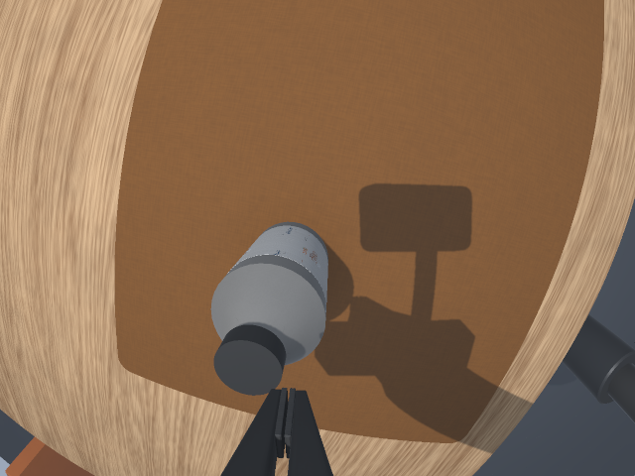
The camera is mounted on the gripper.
[request] How far is the bottle seen at column 271, row 307 from where the picture was taken?
a. 30cm b. 43cm c. 21cm d. 15cm
[reply] d
[request] Find the distance between pixel column 482, row 267 and the camera.
a. 27cm b. 201cm c. 53cm d. 103cm
[reply] a
[request] Guess how far pixel column 412, row 122 is from the lens.
a. 44cm b. 24cm
[reply] b
[request] distance from camera to pixel column 288, row 376?
a. 15cm b. 31cm c. 7cm d. 3cm
[reply] b
[request] Estimate how far from the lens pixel column 137, row 425 is.
a. 35cm b. 72cm c. 151cm
[reply] a
[request] Is the camera closer to pixel column 79, row 361 than to pixel column 436, row 66?
a. Yes b. No
[reply] b
[request] Depth estimate for pixel column 150, row 162, please.
a. 38cm b. 26cm c. 12cm d. 17cm
[reply] b
